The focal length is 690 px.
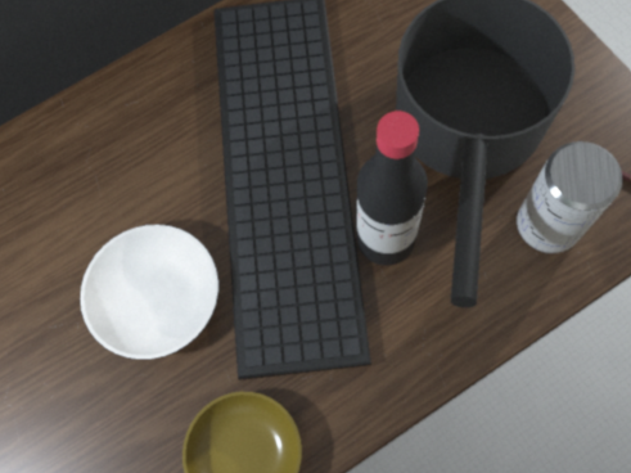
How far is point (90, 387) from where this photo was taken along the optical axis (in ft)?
2.255

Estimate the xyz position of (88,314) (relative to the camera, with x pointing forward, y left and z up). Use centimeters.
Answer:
(68.4, 22.4, -7.7)

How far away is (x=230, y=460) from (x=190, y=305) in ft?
0.522

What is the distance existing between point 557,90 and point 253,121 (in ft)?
1.048

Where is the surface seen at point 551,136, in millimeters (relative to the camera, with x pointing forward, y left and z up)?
(752, -255, 107)

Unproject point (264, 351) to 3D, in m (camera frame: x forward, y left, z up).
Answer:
(0.675, 0.050, -0.112)

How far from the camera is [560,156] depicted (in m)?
0.611

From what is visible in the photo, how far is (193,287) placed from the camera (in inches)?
28.02

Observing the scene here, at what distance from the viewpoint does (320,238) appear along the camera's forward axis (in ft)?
2.327

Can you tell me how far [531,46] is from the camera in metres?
0.745

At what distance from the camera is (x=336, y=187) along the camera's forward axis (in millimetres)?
728

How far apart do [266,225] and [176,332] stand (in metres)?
0.141

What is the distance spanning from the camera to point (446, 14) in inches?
28.81

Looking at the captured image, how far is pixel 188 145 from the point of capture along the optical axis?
775 millimetres

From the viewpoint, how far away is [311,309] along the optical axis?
0.684m
